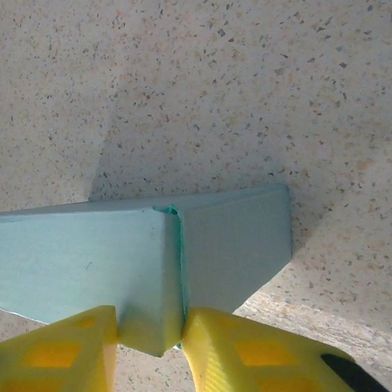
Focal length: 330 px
how far ahead of the gripper tips is the box at 66,256 along its axis
Give it in cm. Just the number.
Answer: 2.4
Homework: in the wrist camera image, how far above or below the gripper axis is the box at 66,256 (cm)?
Answer: up 0.6
Is the box at 66,256 on the left or right of the gripper as seen in the photo?
Answer: left
